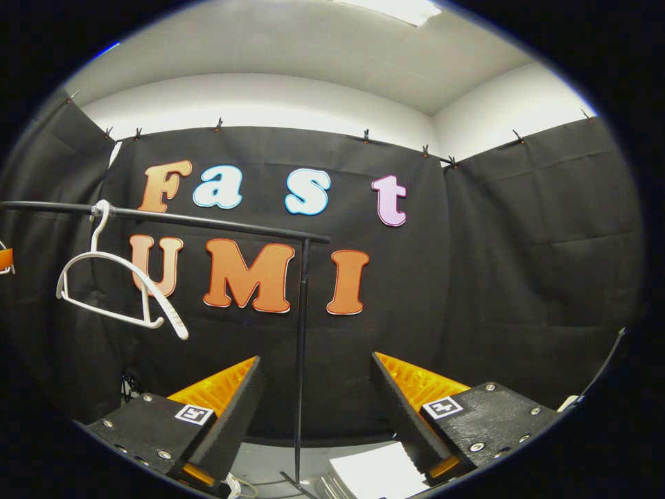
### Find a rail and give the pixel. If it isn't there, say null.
<175, 218>

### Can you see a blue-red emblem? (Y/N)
N.

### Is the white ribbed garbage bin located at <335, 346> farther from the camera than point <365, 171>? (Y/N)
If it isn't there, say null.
null

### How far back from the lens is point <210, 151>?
About 958 mm.

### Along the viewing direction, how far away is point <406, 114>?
About 2068 mm.

